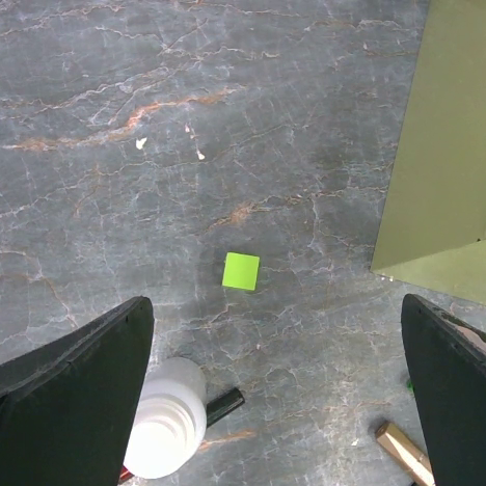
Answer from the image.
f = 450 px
**Question:** Is it true that the white bottle at 168,430 is closer to the camera than the small green cube at 242,264?
**Answer:** yes

**Question:** Moving your eyes upward from the bottom of the picture, which do you hit first: the white bottle at 168,430 or the small green cube at 242,264?
**Answer:** the white bottle

**Question:** If the image were spun a whole turn in its own plane, would the small green cube at 242,264 lie to the right or left of the white bottle at 168,430?
**Answer:** right

**Question:** Sweeping your gaze from the left side of the picture, which of the small green cube at 242,264 or the white bottle at 168,430 would you notice earlier?
**Answer:** the white bottle

